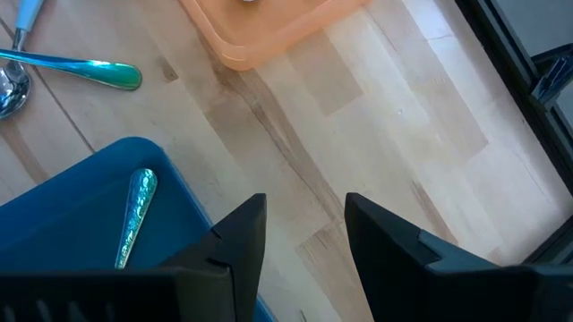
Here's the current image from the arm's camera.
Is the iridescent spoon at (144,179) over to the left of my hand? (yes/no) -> yes
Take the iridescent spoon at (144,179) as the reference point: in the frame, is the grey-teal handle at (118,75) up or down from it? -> up
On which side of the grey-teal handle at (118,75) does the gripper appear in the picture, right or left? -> right
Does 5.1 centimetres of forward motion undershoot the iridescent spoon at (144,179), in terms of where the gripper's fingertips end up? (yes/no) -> yes
